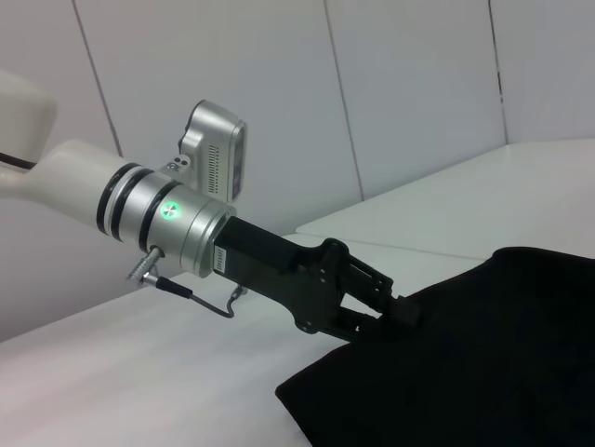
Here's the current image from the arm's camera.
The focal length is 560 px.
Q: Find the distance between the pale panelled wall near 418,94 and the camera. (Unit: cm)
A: Looks like 105.6 centimeters.
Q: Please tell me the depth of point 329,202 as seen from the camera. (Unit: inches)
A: I'd estimate 39.0 inches.
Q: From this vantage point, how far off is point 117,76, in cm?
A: 80.0 centimeters.
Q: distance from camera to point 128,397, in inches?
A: Roughly 18.8 inches.
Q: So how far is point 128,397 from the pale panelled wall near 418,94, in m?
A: Straight line: 0.785 meters.
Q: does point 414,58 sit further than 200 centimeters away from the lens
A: no
